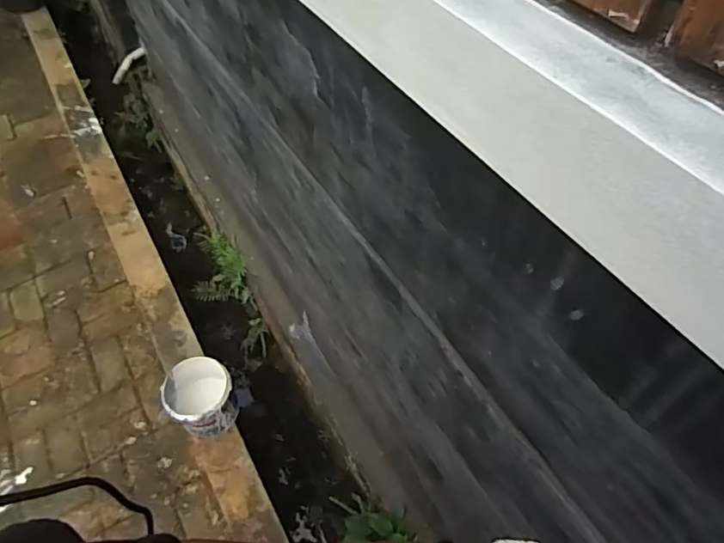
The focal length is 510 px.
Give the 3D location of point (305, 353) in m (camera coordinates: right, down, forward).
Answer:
(-0.195, 0.284, 1.767)

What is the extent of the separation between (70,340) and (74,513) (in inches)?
25.29

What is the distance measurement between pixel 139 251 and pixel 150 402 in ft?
1.861

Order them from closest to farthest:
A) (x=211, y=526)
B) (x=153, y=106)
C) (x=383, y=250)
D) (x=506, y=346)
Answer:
(x=506, y=346) → (x=383, y=250) → (x=211, y=526) → (x=153, y=106)

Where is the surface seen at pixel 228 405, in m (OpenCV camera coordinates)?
(-0.398, 0.398, 1.524)

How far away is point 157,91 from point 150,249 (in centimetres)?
103.3

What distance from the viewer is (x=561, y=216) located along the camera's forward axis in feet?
1.330

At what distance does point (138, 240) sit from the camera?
1.934 m

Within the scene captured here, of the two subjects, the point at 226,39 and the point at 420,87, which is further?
the point at 226,39

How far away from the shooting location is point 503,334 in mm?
643

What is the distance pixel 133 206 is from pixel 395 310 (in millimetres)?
1483

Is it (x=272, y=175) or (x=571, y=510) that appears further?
(x=272, y=175)

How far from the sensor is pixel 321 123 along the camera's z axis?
875mm

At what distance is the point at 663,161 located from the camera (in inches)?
12.29

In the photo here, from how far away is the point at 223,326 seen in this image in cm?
231.0

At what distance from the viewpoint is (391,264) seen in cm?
87.3

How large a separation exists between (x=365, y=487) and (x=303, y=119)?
1.196 m

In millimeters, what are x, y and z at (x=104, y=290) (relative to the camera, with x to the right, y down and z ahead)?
(-1027, 77, 2039)

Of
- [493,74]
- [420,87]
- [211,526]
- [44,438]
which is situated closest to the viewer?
[493,74]

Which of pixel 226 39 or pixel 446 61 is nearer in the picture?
pixel 446 61

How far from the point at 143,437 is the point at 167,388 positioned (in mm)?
349

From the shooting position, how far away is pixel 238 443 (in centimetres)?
156.4

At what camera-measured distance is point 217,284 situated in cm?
218.7
